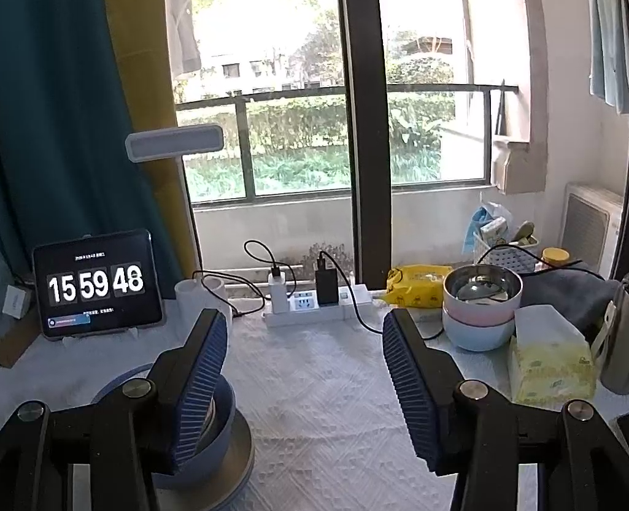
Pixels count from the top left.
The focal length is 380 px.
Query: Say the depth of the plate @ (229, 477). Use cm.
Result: 32.7cm
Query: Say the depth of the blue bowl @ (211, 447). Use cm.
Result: 29.8cm
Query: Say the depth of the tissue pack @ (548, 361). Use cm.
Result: 40.2cm
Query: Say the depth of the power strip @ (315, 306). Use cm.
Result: 65.6cm
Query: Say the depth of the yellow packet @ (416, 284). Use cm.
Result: 61.5cm
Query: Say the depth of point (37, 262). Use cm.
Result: 57.5cm
